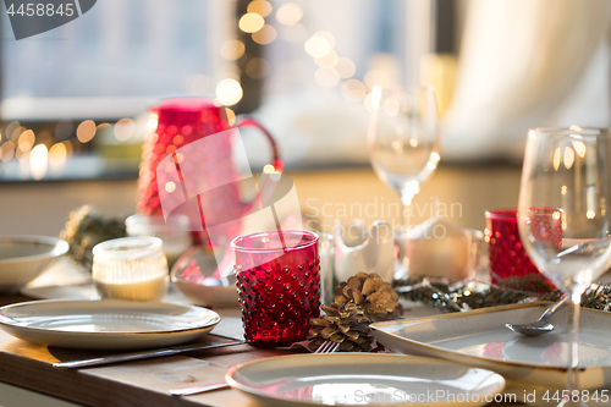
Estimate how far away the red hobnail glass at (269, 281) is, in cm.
142.1
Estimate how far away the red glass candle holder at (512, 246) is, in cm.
159.5
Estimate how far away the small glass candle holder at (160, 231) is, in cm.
173.2
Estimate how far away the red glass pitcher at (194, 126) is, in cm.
174.0
